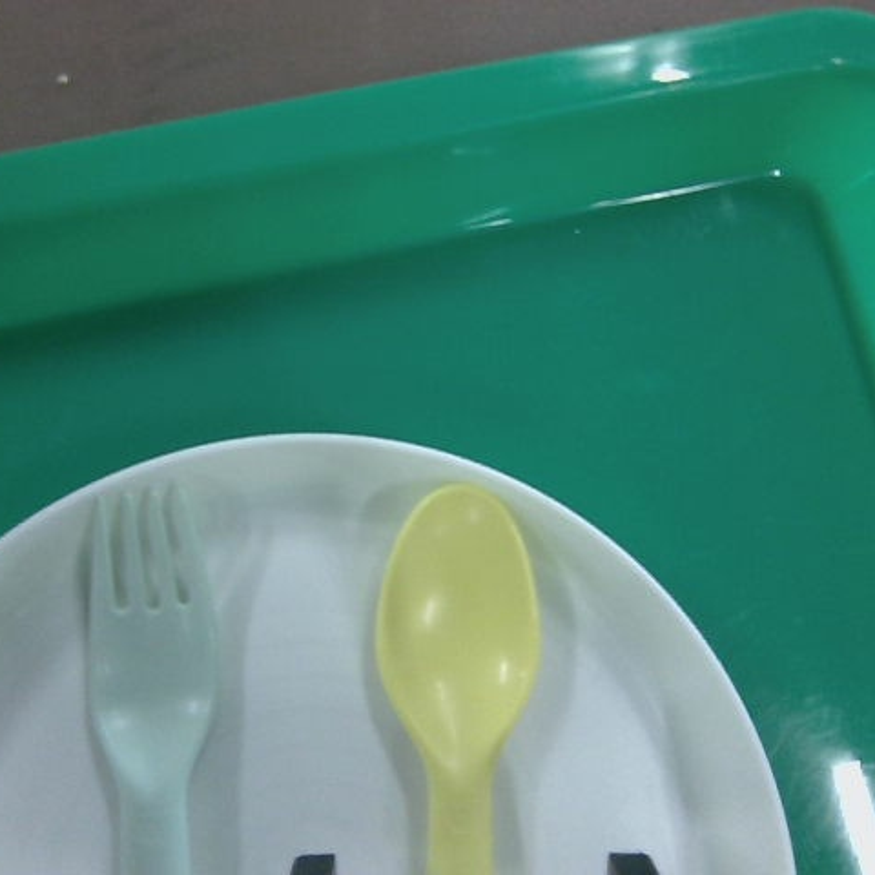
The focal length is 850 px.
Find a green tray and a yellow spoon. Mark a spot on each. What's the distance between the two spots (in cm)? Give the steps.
Green tray: pixel (560, 272), depth ≈ 19.9 cm
Yellow spoon: pixel (460, 627), depth ≈ 17.1 cm
Difference across the image ≈ 8.2 cm
Depth difference = 19.9 − 17.1 = 2.8 cm
Distance = √(difference across the image² + depth difference²) = √(8.2² + 2.8²) = 8.7 cm
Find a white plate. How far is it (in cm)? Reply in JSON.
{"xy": [11, 728], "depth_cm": 17.1}
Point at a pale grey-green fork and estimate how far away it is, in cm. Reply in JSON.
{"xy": [152, 710], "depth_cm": 16.8}
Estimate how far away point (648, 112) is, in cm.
17.8
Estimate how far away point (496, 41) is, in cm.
21.0
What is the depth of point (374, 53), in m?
0.207
